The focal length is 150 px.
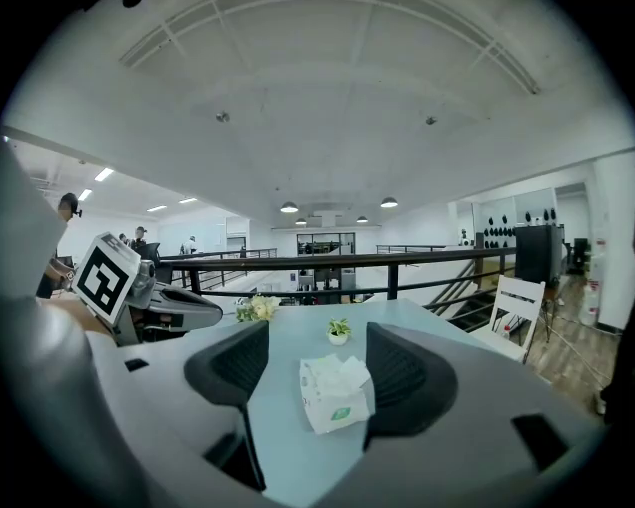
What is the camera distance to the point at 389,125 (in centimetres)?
225.3

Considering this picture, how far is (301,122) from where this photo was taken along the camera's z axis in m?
2.28

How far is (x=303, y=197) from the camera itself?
573.9 cm

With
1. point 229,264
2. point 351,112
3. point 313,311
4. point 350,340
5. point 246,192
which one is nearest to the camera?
point 350,340

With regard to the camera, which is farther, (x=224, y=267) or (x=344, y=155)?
(x=344, y=155)

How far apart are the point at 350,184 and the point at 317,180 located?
1.17m

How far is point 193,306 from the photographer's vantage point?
0.16 meters

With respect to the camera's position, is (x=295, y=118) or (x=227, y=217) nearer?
(x=295, y=118)

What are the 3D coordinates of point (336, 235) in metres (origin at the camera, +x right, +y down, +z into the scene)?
(0.881, -0.859, 6.911)

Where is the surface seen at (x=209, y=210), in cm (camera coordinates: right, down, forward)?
(-397.3, -157.9, 475.0)

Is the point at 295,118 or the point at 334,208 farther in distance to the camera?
the point at 334,208

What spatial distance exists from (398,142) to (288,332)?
13.328 feet

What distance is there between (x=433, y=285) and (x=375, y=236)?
5.74 metres

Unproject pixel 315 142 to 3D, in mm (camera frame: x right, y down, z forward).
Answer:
(-51, -2464, 2873)

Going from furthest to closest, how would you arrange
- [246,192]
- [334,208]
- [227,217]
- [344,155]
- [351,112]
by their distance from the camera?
[334,208] > [227,217] > [246,192] > [344,155] > [351,112]

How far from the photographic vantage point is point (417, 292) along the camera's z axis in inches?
91.09

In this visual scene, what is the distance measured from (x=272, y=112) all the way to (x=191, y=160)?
169.4cm

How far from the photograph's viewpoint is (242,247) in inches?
206.57

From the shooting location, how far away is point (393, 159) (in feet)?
11.00

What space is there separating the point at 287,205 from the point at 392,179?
347.7cm

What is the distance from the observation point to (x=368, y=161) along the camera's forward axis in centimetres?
355.5

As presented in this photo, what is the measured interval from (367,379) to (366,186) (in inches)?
221.06

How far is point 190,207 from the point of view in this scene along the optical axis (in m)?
4.46
